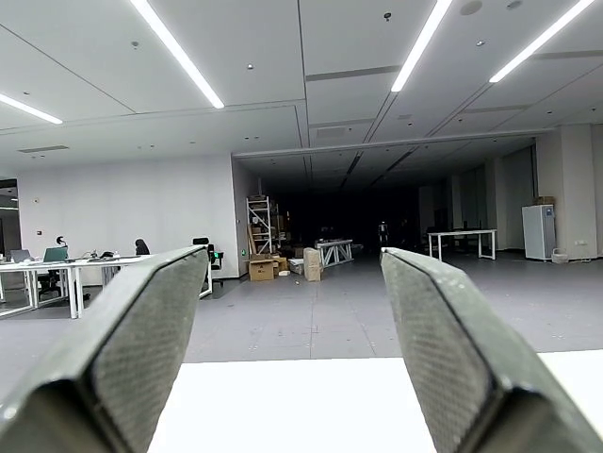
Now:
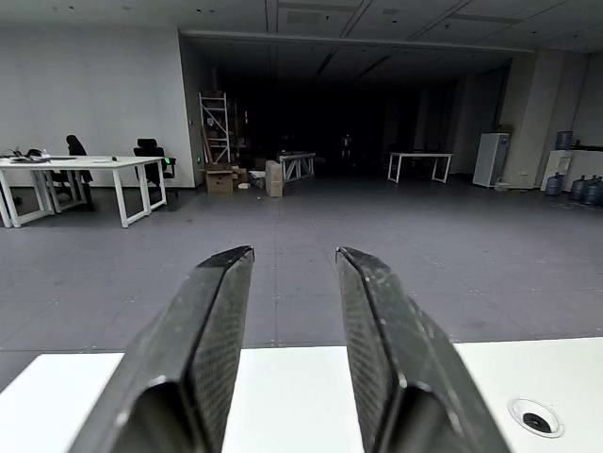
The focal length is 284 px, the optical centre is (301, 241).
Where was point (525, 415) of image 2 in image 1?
hidden
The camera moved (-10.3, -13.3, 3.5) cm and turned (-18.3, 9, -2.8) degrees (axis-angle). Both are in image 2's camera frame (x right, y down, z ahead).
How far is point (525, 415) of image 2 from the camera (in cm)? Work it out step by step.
In image 1: hidden, so can't triangulate
Estimated depth ~ 36.1 cm
